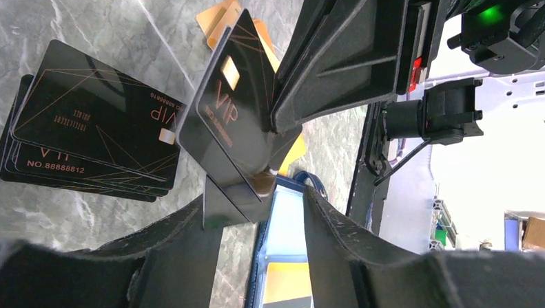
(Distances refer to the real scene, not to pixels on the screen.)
[request] Measure how far the spot at (x=280, y=229) and the spot at (x=510, y=273) are from each other.
[reply] 259 mm
[request] Identify whichever of the spot at (x=113, y=148) and the spot at (x=328, y=42) lies farther from the camera.
[reply] the spot at (x=113, y=148)
[request] Find the distance between the spot at (x=274, y=61) and the camera.
[reply] 290 mm
